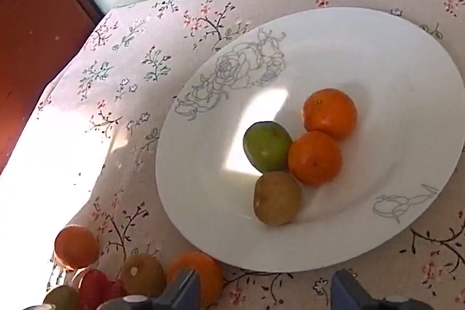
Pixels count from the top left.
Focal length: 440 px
Which would less easily pass through a narrow gap, the brownish-green fruit near (x=276, y=199) or the plate near (x=400, y=77)?
the plate
If the camera were level and pointing due south, would the plate near (x=400, y=77) be toward the west or east?
west
